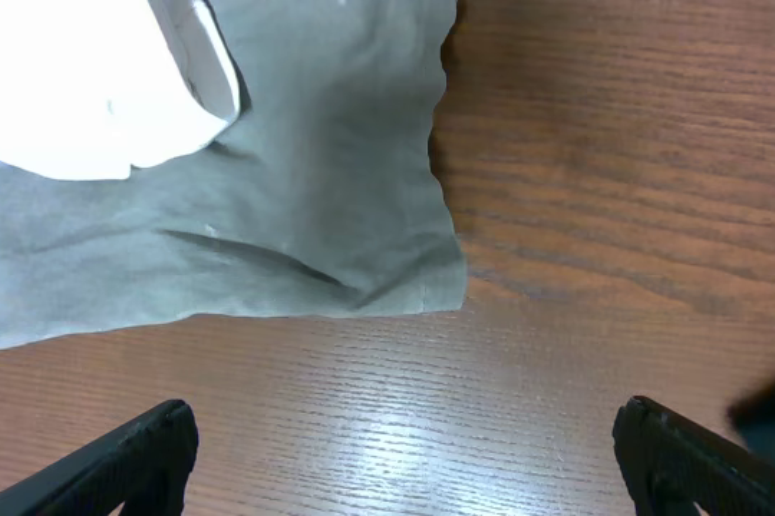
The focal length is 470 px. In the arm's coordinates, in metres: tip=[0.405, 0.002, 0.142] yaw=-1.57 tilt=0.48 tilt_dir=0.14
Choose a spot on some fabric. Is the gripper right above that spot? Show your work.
Fabric: at (92, 99)
Where the gripper would land: (425, 326)
Error right in the picture ≈ -0.105 m
Error up in the picture ≈ 0.084 m
Picture right, in the arm's axes = (cos(yaw), sin(yaw)) = (cos(-1.57), sin(-1.57)) = (0.001, -1.000)
Picture up, in the arm's axes = (-sin(yaw), cos(yaw)) = (1.000, 0.001)
Move = error right × picture right + error up × picture up = -0.105 × (0.001, -1.000) + 0.084 × (1.000, 0.001) = (0.084, 0.105) m
Goal = tip + move = (0.405, 0.002) + (0.084, 0.105) = (0.489, 0.107) m
Distance to move = √(0.084² + 0.105²) = 0.134 m
Lined up (within 0.02 m)? 0.134 ≥ 0.02, so no
